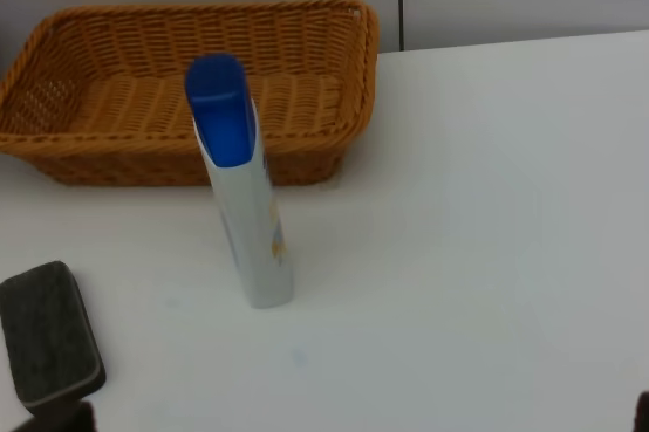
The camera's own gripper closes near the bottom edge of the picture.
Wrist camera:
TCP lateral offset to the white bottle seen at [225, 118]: left by 5.5 cm
